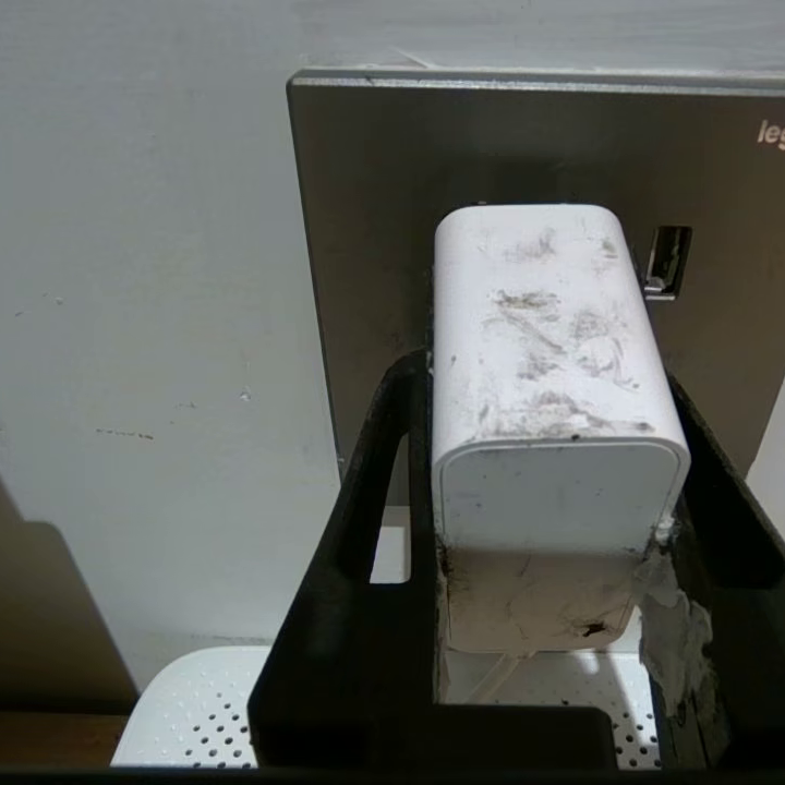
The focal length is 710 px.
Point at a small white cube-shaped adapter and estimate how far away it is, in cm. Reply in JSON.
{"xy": [558, 443], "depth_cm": 8.6}
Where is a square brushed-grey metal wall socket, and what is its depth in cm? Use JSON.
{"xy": [717, 159], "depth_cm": 11.2}
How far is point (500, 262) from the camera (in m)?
0.10
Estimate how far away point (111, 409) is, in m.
0.16
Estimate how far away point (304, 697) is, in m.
0.07
